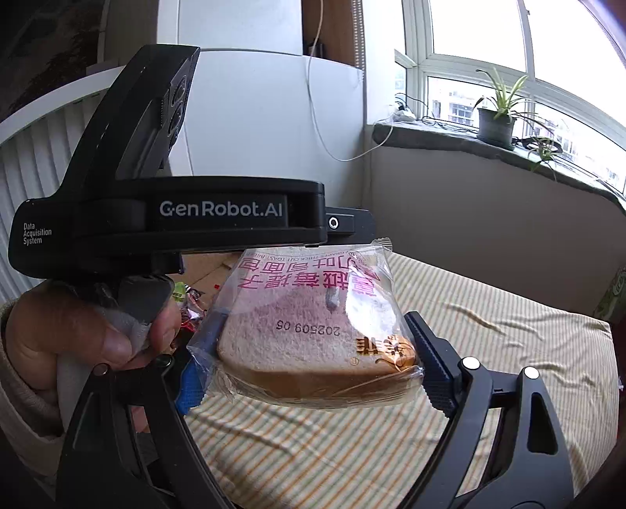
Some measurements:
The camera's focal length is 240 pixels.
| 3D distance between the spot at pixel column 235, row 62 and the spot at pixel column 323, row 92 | 27.9 cm |
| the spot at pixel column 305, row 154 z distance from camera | 57.6 cm |
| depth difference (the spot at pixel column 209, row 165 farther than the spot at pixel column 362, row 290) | 27.8 cm |
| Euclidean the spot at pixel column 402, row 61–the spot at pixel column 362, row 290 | 135.3 cm |
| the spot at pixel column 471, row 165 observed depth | 58.2 cm |
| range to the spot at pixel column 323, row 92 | 53.8 cm |
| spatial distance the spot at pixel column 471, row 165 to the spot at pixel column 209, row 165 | 69.5 cm |
